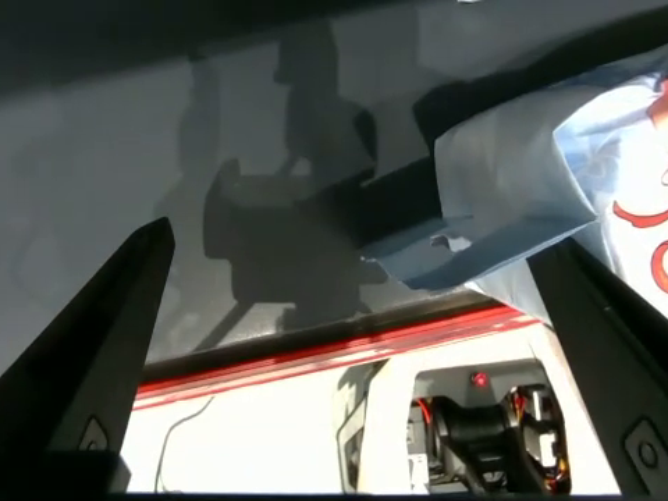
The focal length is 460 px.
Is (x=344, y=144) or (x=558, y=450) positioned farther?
(x=558, y=450)

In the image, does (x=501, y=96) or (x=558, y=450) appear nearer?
(x=501, y=96)

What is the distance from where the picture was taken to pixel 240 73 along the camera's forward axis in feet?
0.69

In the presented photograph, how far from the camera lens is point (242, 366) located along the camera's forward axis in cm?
20.9

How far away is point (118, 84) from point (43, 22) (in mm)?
46

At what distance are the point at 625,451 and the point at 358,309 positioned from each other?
0.13 meters

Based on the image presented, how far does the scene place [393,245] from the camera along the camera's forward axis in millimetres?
193

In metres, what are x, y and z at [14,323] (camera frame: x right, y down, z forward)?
(-0.149, 0.034, 0.205)

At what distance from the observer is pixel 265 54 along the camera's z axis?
8.24 inches

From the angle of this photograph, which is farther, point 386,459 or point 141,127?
point 386,459

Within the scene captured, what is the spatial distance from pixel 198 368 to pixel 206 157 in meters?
0.10

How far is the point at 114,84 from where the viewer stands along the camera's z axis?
0.682 feet

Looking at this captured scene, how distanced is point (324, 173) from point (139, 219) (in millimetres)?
88

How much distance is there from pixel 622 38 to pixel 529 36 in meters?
0.04

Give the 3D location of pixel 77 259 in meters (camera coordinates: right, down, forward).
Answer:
(-0.119, 0.004, 0.205)

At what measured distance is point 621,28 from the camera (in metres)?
0.21

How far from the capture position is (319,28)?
0.687 ft

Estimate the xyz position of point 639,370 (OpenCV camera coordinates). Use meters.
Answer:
(0.055, 0.022, 0.084)

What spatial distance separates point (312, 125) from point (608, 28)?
0.14 metres

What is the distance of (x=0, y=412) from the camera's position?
68 mm

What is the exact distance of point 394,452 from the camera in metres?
0.95
